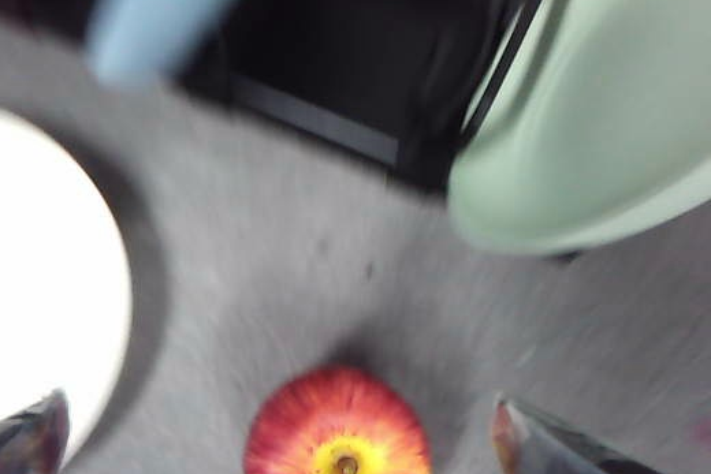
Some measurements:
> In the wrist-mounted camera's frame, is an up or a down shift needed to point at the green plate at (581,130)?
up
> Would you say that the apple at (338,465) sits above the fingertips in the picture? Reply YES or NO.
NO
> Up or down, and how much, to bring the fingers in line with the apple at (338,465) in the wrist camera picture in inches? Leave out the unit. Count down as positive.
2.5
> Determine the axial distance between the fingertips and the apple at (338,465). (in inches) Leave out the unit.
2.6
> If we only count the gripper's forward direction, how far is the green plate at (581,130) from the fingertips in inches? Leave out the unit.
4.6
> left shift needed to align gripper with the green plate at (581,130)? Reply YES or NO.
NO
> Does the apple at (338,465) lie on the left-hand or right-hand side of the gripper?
right
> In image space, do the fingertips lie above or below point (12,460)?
above
